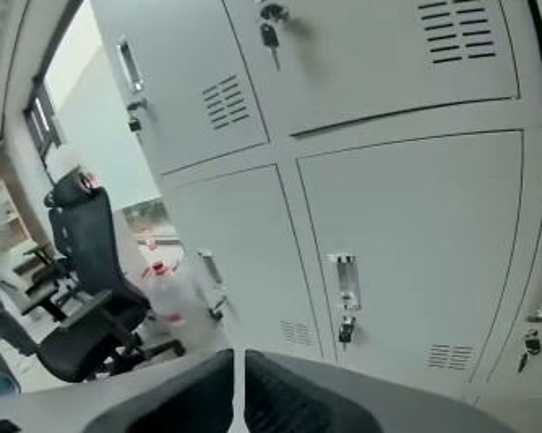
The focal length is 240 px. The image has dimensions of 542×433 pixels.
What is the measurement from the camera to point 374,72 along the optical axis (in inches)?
9.43

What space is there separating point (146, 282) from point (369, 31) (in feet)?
4.697

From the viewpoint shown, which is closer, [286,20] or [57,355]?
[286,20]

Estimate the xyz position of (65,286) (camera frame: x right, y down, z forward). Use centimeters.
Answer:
(-239.0, 79.0, 221.3)

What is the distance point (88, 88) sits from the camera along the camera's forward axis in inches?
66.66

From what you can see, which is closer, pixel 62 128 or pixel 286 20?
pixel 286 20

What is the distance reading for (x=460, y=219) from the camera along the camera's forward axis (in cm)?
25.9

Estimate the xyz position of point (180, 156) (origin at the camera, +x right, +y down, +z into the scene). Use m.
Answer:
(-0.162, -0.112, 0.422)

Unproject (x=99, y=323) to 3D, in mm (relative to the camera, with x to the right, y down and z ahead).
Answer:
(-757, 473, 872)

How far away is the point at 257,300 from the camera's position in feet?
1.654

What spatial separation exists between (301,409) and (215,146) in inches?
14.61

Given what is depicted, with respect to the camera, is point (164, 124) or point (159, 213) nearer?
point (164, 124)

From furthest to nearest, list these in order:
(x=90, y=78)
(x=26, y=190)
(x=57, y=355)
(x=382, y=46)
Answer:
(x=26, y=190) → (x=90, y=78) → (x=57, y=355) → (x=382, y=46)

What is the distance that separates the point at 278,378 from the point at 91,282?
4.619ft

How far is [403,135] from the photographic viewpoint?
256mm

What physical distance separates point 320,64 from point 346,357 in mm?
513

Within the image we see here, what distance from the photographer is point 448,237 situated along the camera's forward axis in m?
0.273

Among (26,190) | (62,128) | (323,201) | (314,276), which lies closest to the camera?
(323,201)

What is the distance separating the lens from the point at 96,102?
1720 millimetres

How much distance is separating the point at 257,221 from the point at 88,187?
1.028 m

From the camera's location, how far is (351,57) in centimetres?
24.3

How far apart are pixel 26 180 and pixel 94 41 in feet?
9.671

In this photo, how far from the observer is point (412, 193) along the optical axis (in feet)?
0.905
